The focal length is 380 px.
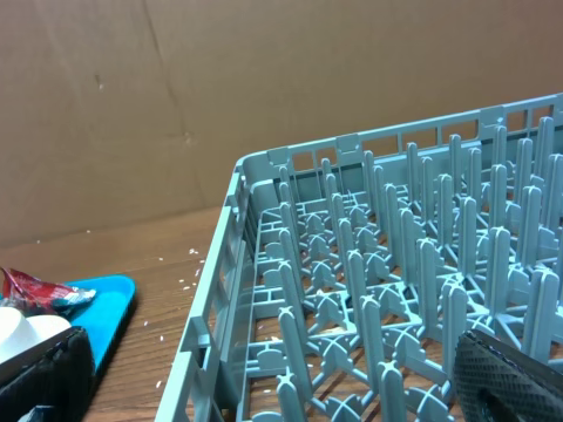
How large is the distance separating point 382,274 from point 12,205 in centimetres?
62.4

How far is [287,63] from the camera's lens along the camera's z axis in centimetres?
54.2

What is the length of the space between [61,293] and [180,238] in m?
0.173

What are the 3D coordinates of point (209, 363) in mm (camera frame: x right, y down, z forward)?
(-45, 95, 236)

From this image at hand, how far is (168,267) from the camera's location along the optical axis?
49.8 cm

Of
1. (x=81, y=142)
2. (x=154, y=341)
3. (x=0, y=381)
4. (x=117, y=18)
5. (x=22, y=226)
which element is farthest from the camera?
(x=22, y=226)

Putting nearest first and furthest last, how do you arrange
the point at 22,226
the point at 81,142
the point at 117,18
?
1. the point at 117,18
2. the point at 81,142
3. the point at 22,226

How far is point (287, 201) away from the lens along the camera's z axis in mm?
514

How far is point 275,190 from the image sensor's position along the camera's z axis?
527 millimetres

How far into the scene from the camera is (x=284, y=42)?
0.530 m

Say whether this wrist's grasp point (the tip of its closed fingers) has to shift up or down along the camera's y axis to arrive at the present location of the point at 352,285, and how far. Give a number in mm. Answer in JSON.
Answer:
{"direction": "down", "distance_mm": 23}

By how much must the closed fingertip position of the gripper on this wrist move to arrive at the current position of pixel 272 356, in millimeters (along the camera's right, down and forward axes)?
(-4, 80, 202)

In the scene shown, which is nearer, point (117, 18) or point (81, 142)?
point (117, 18)

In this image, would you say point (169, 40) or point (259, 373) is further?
point (169, 40)

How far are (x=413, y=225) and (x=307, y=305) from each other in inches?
4.79

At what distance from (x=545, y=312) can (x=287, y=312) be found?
0.542 feet

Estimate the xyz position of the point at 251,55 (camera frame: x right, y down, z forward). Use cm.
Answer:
(-4.3, -22.0, 53.6)

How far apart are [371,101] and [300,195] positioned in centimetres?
17.9

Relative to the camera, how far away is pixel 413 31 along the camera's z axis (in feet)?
1.726

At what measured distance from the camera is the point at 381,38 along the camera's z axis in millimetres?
530

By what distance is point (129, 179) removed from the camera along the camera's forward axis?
2.031 feet

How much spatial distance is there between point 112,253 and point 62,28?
0.324m

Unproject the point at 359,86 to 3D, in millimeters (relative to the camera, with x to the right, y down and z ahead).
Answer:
(114, -183, 559)

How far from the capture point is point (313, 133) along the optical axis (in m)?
0.589

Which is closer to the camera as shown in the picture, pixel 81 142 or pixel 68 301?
pixel 68 301

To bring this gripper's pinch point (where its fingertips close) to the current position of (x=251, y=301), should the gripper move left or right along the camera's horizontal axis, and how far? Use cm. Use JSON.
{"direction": "left", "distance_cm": 2.7}

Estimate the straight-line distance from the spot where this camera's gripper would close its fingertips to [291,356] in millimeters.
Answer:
170
